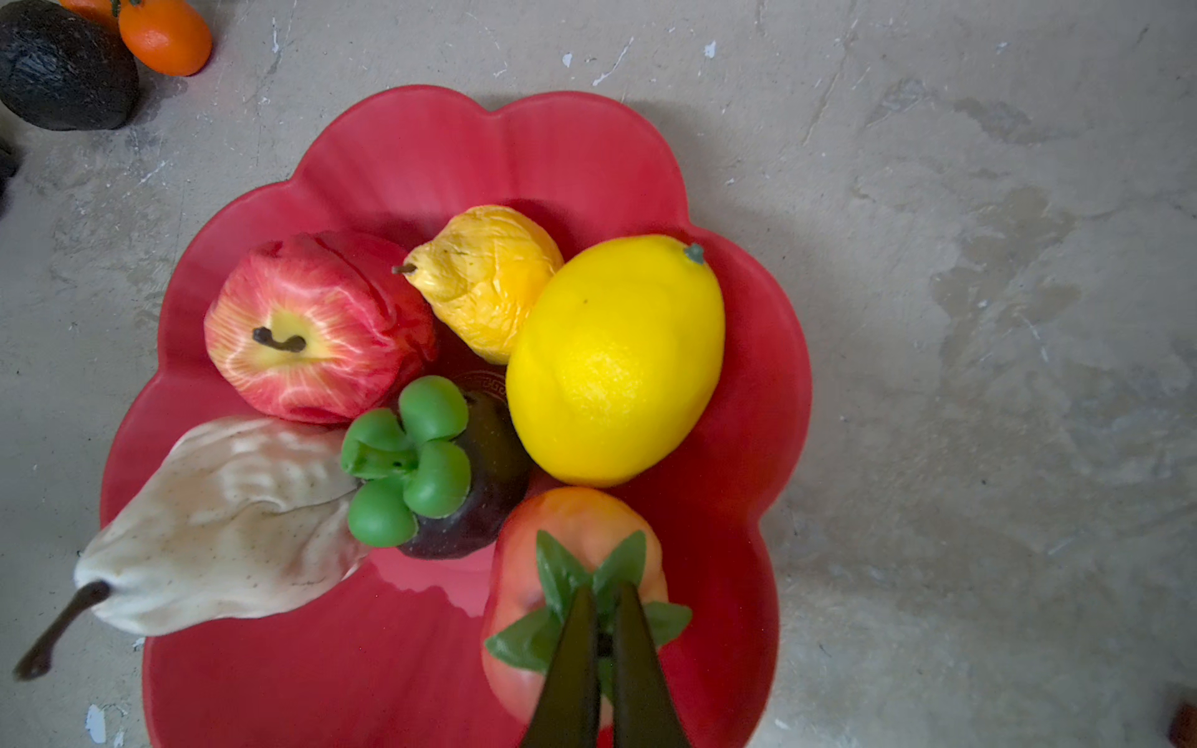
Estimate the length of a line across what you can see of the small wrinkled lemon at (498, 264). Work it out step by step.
Actual span ~ 4.8 cm
Edges: (444, 322), (537, 224)
Span in pixels = sqrt((537 - 444)**2 + (322 - 224)**2) = 135 px
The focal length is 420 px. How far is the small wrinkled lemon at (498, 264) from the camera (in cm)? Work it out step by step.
Distance from the camera = focal length * actual span / span in pixels = 420 * 4.8 / 135 = 14.9 cm
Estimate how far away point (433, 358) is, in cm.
16.5
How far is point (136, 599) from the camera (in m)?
0.105
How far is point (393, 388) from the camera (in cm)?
15.2
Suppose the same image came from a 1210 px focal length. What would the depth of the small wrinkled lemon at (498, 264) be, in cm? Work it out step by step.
Distance from the camera = focal length * actual span / span in pixels = 1210 * 4.8 / 135 = 43.0 cm
